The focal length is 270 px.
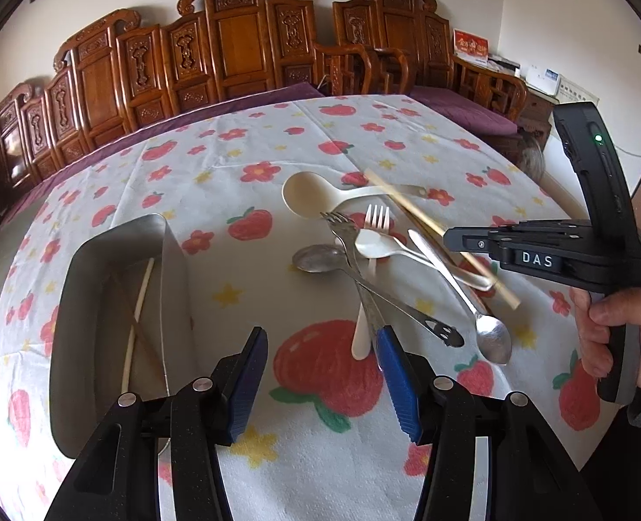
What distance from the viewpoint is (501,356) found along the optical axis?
17.2 centimetres

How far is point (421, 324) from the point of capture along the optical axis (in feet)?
0.651

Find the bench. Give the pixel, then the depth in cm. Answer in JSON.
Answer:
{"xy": [243, 49], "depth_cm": 86.9}

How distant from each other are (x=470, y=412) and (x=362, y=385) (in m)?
0.119

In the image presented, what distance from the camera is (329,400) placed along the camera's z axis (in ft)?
0.539

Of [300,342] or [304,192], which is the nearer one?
[300,342]

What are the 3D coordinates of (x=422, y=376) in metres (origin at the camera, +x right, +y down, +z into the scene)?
(0.036, 0.040, 0.083)

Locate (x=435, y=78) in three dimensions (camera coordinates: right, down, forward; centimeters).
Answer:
(63.3, -101.7, 113.9)

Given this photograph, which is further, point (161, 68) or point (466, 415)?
point (161, 68)

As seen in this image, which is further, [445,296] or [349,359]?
[445,296]

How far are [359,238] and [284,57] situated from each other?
3.793 ft

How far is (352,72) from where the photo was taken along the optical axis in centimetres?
71.8

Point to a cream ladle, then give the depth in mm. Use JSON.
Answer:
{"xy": [311, 194], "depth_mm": 278}

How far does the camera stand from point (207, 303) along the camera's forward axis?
0.703 ft

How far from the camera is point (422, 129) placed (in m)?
0.450

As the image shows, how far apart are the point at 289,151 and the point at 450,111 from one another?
760mm

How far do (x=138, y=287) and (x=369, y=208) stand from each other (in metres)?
0.248

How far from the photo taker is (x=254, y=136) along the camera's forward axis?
42.7 cm

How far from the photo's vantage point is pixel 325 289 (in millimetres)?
223
